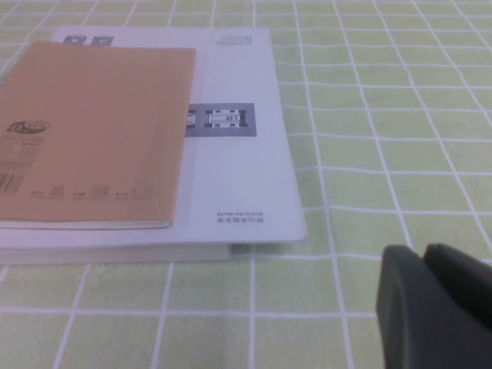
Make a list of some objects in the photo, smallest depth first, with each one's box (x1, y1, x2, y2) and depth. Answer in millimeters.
white cardboard box: [0, 26, 307, 264], 296 mm
brown notebook: [0, 42, 196, 228], 313 mm

